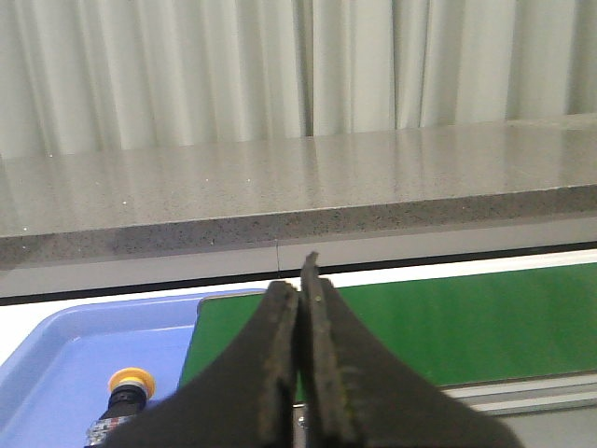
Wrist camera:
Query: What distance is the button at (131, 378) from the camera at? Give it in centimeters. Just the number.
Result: 39
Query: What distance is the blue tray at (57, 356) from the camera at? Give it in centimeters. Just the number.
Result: 48
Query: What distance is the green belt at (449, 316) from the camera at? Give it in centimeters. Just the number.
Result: 38
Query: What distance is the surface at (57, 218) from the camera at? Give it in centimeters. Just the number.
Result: 62
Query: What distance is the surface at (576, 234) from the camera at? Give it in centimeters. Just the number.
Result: 63
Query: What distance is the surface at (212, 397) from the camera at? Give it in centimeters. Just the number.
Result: 6
